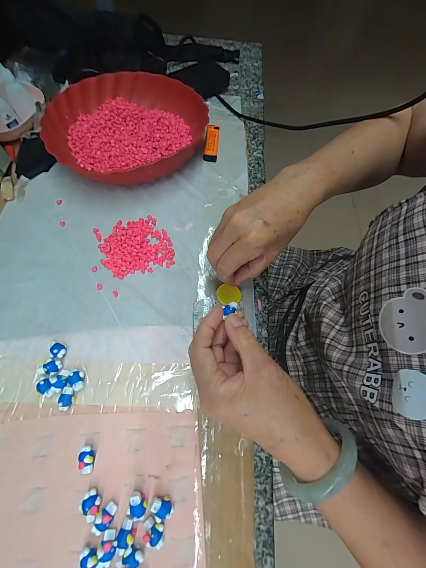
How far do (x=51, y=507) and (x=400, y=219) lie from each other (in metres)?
0.408

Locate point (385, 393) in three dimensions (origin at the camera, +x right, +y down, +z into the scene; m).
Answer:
(0.132, 0.084, 0.180)

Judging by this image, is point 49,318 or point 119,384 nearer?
point 119,384

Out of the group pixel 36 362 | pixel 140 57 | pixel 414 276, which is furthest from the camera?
pixel 140 57

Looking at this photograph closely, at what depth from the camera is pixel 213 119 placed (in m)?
0.446

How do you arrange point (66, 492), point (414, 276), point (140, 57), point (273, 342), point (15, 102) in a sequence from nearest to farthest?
point (414, 276), point (66, 492), point (273, 342), point (15, 102), point (140, 57)

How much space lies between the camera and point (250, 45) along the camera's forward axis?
0.597 metres

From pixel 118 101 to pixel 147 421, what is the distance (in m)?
0.521

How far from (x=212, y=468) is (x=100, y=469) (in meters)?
0.107

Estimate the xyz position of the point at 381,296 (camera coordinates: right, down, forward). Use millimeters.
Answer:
(145, 11, 202)

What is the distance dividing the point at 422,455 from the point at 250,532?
0.163m

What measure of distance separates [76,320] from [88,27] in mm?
510

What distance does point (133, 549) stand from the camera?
0.646 feet

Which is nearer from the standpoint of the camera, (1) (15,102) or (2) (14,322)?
(2) (14,322)

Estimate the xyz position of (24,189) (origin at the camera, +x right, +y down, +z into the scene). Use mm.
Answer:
(-291, -146, 363)

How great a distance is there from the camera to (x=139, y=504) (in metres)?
0.206

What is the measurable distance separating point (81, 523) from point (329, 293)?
1.111 ft

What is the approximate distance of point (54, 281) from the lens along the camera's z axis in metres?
0.300

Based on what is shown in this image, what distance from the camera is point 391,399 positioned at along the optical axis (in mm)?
174

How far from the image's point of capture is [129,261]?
310mm

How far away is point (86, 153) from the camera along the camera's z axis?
0.381 meters

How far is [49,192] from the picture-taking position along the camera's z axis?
0.362 m
